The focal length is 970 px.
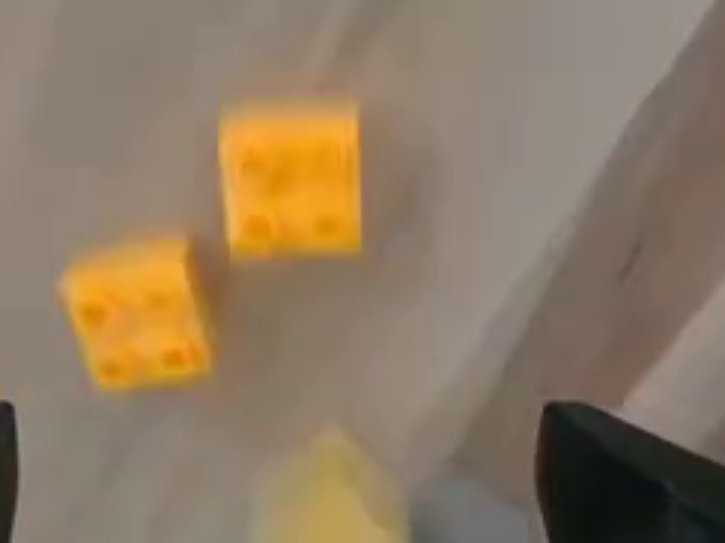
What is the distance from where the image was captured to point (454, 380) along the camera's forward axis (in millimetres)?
269

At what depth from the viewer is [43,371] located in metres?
0.263

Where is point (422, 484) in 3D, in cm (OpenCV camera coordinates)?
(1.6, 6.1, 28.2)

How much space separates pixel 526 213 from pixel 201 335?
0.086 meters

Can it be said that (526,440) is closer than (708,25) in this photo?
No

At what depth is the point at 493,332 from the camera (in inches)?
10.39

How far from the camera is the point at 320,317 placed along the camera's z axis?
0.853 ft

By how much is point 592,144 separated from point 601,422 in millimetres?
150

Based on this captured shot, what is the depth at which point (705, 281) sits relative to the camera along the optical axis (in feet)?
0.855

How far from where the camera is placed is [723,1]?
0.765 ft

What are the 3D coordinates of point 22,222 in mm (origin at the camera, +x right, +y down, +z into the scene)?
(-90, -13, 245)

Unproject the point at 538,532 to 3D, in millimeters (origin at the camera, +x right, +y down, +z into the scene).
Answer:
(49, 75, 290)

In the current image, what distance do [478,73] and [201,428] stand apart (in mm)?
122

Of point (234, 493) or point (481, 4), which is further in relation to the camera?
point (234, 493)

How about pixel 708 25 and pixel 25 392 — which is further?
pixel 25 392

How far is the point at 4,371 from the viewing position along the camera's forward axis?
10.32 inches

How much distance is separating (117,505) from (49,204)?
0.316 feet

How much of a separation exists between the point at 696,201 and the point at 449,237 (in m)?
0.060

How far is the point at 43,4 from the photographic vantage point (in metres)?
0.223

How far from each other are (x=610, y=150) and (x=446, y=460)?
3.77 inches

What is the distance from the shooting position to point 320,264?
0.832ft
